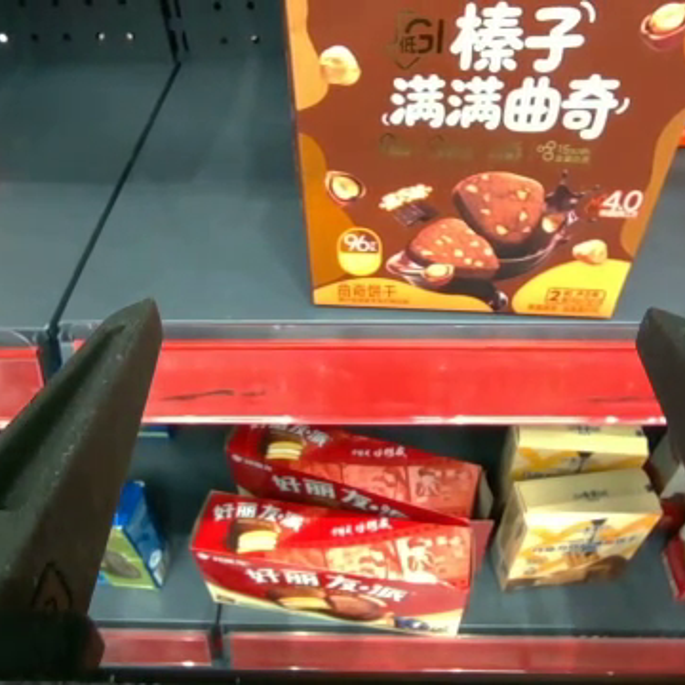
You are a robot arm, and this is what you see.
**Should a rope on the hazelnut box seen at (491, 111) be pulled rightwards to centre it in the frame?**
no

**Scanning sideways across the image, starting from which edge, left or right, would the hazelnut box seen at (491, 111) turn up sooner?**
right

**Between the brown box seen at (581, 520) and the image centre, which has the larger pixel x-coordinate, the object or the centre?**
the object

